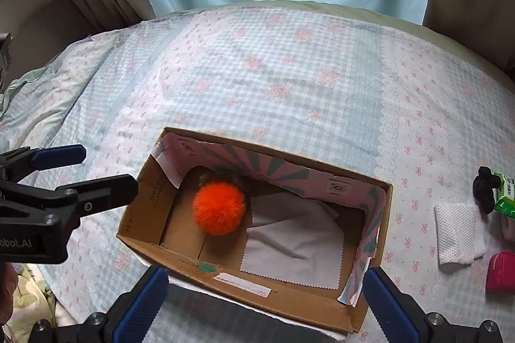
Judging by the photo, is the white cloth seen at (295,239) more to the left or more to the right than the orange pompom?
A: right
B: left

A

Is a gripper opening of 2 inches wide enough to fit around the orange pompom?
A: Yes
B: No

B

